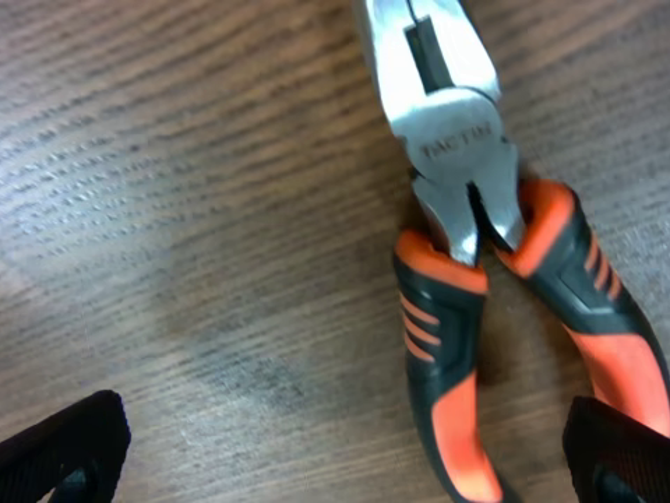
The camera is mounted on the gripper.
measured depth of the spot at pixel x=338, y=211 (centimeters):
10
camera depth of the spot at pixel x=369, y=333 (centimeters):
11
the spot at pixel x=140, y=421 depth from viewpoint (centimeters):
12
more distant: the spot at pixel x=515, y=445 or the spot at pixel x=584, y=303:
spot at pixel x=515, y=445
